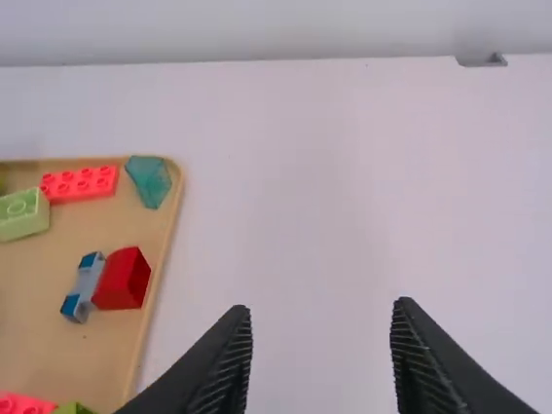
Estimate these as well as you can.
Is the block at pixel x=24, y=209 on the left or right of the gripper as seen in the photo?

left

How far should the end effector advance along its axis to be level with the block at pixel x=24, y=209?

around 19.2 centimetres

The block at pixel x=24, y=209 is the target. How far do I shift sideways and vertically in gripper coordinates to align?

left by 23.7 centimetres and down by 7.9 centimetres

